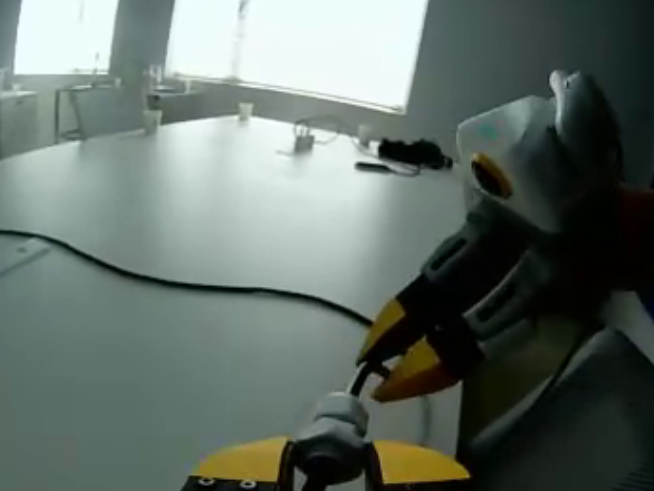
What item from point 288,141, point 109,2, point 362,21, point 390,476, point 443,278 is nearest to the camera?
point 390,476

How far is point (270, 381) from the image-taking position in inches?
14.20

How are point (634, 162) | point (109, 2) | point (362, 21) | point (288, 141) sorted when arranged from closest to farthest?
point (288, 141)
point (634, 162)
point (362, 21)
point (109, 2)

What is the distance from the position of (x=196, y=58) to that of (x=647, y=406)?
10.766ft

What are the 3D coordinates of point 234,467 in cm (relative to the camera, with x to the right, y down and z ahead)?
(-2.5, 5.8, 9.3)

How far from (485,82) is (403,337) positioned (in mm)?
2282

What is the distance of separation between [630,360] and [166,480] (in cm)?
34.2

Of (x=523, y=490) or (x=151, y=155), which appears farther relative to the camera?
(x=151, y=155)

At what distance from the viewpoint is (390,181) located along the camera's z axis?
3.936 feet

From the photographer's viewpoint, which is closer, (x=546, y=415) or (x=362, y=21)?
(x=546, y=415)

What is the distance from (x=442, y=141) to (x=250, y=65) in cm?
146.2

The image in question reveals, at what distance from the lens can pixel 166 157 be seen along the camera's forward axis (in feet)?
3.46

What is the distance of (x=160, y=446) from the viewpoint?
266 millimetres

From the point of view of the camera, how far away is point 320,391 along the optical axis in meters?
0.36

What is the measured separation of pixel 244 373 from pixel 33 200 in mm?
605

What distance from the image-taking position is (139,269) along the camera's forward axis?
0.50m

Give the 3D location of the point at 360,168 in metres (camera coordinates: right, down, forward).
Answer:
(0.108, -0.252, 1.298)

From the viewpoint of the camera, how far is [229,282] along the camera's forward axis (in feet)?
1.67

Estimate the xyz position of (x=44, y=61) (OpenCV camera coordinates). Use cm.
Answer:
(-307.6, -204.6, 327.6)

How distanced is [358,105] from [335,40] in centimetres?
48.4

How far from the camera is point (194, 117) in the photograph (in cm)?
287.5

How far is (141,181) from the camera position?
82.7cm

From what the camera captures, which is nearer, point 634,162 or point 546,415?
point 546,415
